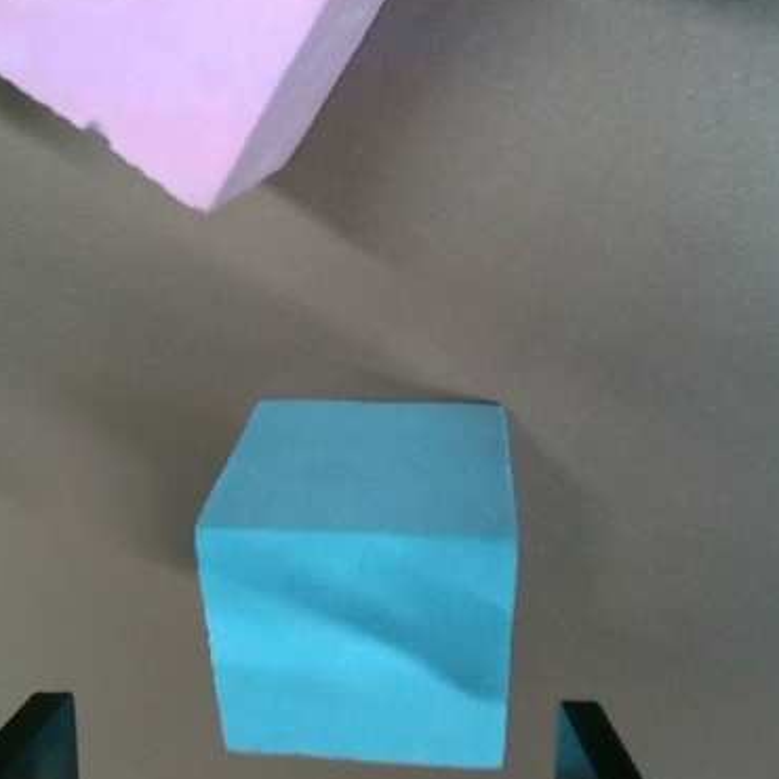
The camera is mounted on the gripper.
Please say whether the pink block at (142, 36) lies to the right of the robot's hand.
A. Yes
B. No
B

Could you tell me the side and height adjustment to line the gripper up with the light blue block at (363, 582)?
A. 0.9 centimetres right / 3.4 centimetres down
B. 0.9 centimetres right / 3.4 centimetres up
B

Along the gripper frame's vertical axis, how far is the pink block at (142, 36) from where the gripper points?
A. 12.3 centimetres down
B. 12.3 centimetres up
B

